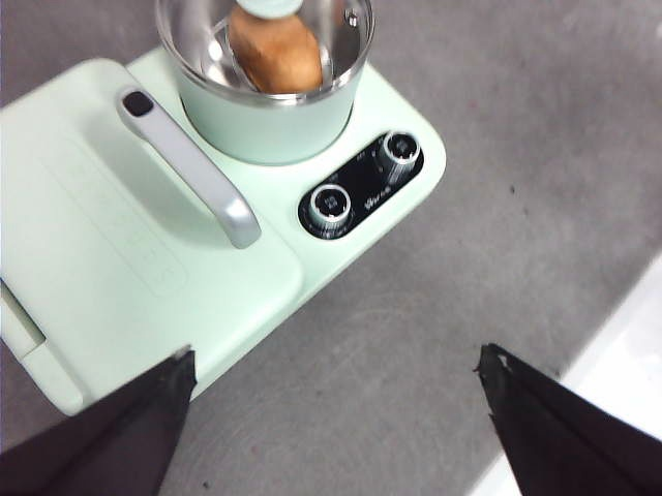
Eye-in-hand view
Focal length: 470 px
Q1. on the wrist cam picture how far up or down is the tan-brown potato at (x=276, y=55) from where the fingers aim
Use cm. Roughly is fine.
A1. 8 cm up

Q2. Does the tan-brown potato at (x=276, y=55) lie on the left-hand or right-hand side of the gripper?
A2. left

Q3. How far is the tan-brown potato at (x=276, y=55) beyond where the jaws currently end, along the gripper axis, in cm? Roughly is fine.
A3. 26 cm

